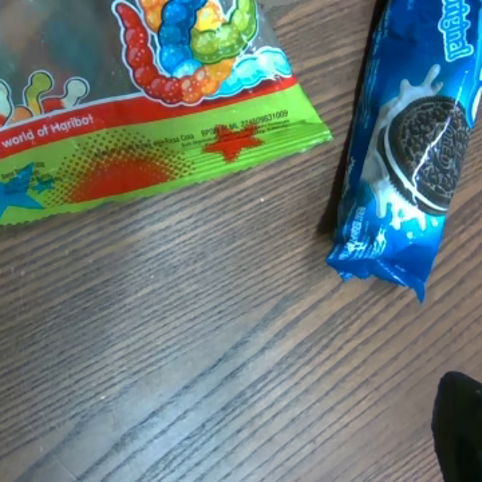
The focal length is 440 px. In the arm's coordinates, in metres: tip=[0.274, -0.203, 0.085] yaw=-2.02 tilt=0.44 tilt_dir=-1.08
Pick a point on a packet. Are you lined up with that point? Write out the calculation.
Packet: at (433, 38)
Spot straight below the gripper: (134, 297)
Offset right in the picture ≈ 0.117 m
Offset up in the picture ≈ 0.109 m
Picture right, in the arm's axes = (cos(yaw), sin(yaw)) = (cos(-2.02), sin(-2.02)) = (-0.434, -0.901)
Picture up, in the arm's axes = (-sin(yaw), cos(yaw)) = (0.901, -0.434)
Move = offset right * picture right + offset up * picture up = 0.117 * (-0.434, -0.901) + 0.109 * (0.901, -0.434) = (0.047, -0.153) m
Goal = tip + move = (0.274, -0.203) + (0.047, -0.153) = (0.321, -0.356) m
Distance to move = sqrt(0.047^2 + (-0.153)^2) = 0.160 m
Lined up (within 0.02 m)? 0.160 >= 0.02, so no
